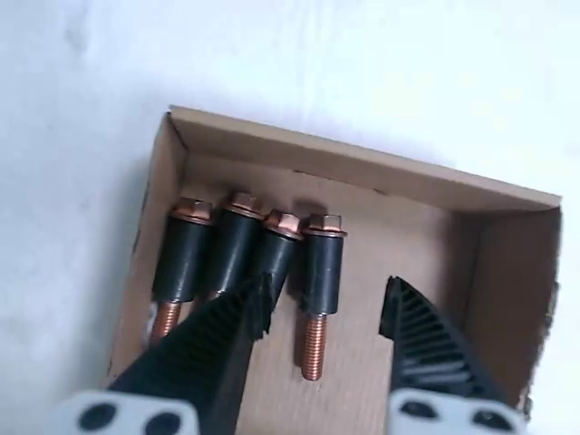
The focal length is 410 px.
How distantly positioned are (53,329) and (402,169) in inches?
6.17

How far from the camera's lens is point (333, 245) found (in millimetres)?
174

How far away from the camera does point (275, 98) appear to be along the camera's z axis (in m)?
0.188

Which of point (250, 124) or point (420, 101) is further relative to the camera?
point (420, 101)

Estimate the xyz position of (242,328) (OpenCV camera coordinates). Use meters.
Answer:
(-0.015, 0.029, 0.108)

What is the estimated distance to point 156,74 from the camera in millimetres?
180

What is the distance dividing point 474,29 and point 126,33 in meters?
0.163

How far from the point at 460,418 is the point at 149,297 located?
126 millimetres

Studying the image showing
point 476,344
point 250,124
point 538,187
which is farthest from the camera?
point 538,187

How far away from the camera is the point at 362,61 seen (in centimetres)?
19.3

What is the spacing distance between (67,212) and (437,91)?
177 millimetres

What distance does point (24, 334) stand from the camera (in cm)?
17.2

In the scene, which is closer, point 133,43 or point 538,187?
point 133,43

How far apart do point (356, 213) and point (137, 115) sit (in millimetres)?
106

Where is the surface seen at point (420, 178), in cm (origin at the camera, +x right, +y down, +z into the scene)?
(4.3, -1.4, 14.5)

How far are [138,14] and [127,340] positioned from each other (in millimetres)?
137

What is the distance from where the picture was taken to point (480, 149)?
0.655 feet

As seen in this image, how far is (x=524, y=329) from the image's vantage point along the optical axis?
157 millimetres

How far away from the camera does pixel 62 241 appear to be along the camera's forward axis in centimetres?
17.4

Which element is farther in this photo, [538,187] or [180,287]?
[538,187]

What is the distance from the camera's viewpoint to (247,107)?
0.609 ft

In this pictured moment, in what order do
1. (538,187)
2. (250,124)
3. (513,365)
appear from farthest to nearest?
(538,187)
(513,365)
(250,124)

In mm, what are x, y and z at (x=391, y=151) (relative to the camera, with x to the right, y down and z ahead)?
(45, -31, 195)
